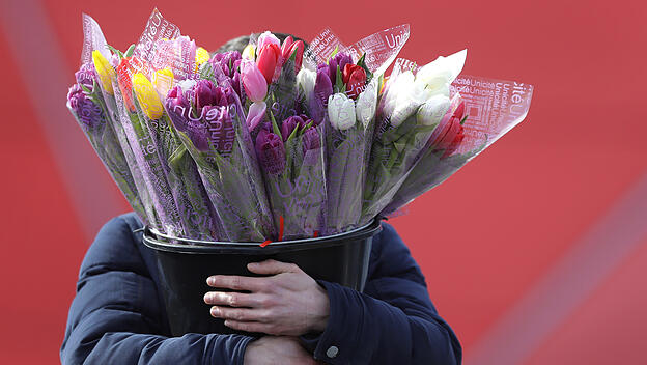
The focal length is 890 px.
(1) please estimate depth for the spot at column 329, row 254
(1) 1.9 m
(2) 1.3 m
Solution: (2)
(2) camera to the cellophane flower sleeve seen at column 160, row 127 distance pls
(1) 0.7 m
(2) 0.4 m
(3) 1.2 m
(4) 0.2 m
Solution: (3)
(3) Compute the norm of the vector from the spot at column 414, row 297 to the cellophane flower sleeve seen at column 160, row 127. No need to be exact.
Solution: 0.6 m
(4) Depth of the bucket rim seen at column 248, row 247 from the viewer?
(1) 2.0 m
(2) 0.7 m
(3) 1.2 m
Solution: (3)
